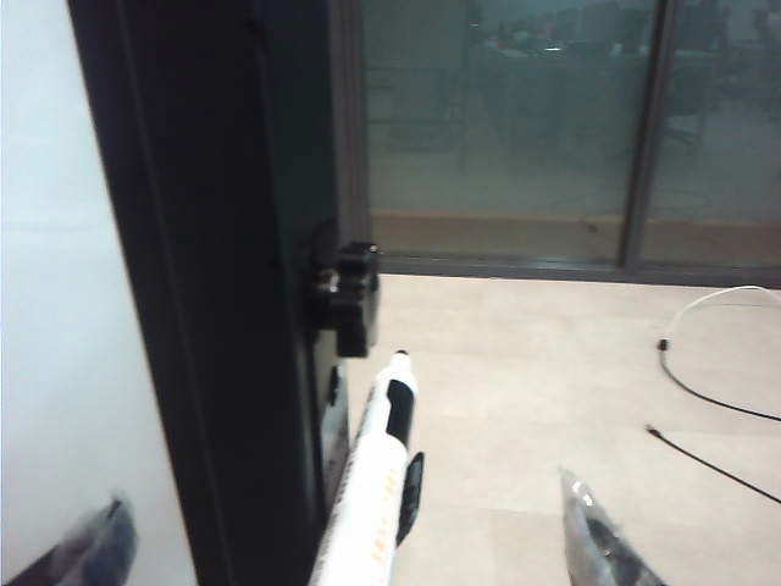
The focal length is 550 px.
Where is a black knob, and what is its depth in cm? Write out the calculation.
Pixel: (348, 287)
Endpoints: (348, 244), (348, 357)
Size in pixels = 357 - 244 = 113 px
Real size ≈ 2.2 cm
Distance from the camera = focal length * real size / size in pixels = 550 * 2.2 / 113 = 10.7 cm
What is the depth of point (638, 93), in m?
1.853
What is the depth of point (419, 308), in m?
2.004
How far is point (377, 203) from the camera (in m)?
2.165
